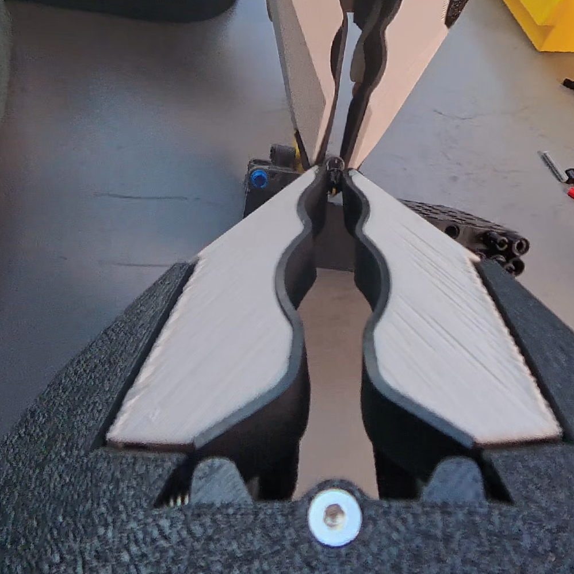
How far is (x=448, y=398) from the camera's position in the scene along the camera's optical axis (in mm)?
70

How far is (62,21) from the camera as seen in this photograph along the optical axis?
0.916 feet

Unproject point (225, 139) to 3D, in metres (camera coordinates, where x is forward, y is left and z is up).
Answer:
(0.253, 0.033, 0.083)

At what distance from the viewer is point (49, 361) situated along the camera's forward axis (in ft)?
0.647

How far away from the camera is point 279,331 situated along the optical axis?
0.083m

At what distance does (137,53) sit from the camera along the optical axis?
27.5 cm

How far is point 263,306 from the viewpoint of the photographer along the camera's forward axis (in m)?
0.087

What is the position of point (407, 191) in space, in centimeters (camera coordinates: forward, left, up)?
(25.2, -6.9, 5.5)

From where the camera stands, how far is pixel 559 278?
23.7 centimetres

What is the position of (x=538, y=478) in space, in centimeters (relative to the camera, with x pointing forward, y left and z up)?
(6.0, -3.3, -2.4)

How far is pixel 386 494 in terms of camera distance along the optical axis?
18.7 cm

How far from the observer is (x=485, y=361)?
74 mm
